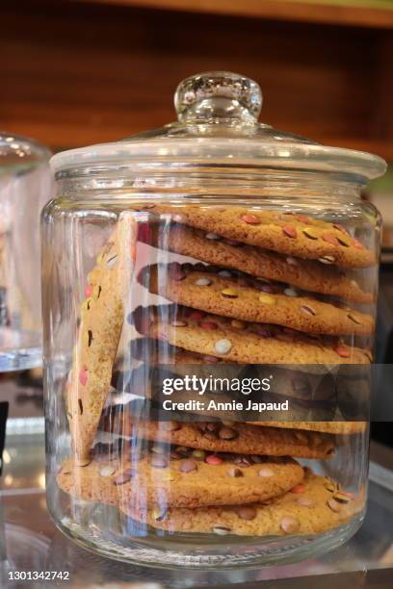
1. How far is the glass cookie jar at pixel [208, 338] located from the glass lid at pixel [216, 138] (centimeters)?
That's roughly 10.2cm.
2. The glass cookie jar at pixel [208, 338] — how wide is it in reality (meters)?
That'd be about 0.168m.
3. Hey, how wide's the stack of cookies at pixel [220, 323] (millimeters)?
That'd be about 153mm.
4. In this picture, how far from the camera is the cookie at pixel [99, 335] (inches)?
22.5in from the camera.
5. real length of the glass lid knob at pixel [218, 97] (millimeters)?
It measures roughly 49mm.
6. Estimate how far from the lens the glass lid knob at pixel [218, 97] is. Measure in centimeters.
It's 62.6cm away.
